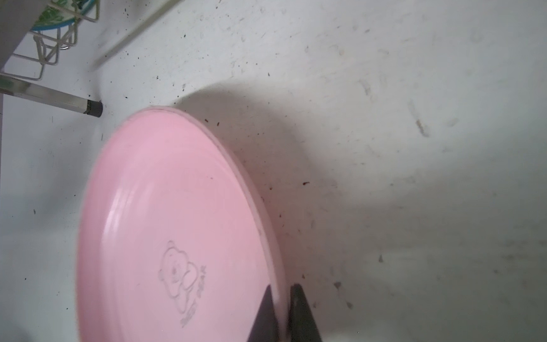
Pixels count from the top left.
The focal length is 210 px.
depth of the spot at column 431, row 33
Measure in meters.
0.090 meters
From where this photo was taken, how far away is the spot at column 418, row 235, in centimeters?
8.9 centimeters
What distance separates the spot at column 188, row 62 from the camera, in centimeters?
17.2 centimeters
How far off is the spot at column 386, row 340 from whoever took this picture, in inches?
3.7 inches
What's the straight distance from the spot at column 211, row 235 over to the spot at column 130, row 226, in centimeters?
9.4 centimeters
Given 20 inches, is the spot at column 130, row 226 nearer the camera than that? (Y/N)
Y
